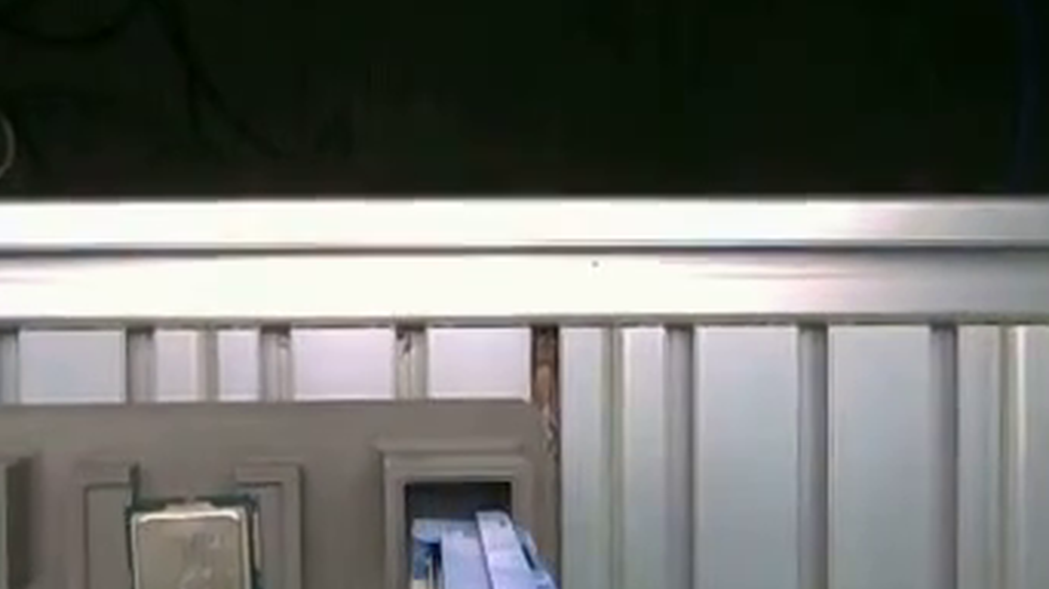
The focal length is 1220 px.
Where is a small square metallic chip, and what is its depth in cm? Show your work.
Pixel: (191, 547)
Edges: (133, 564), (256, 564)
Size in pixels = 256 − 133 = 123 px
True size ≈ 3.4 cm
Depth = focal length × true size ÷ size in pixels = 1220 × 3.4 ÷ 123 = 33.7 cm
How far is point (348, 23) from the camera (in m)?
1.188
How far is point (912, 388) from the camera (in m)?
0.361
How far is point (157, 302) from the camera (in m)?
0.358
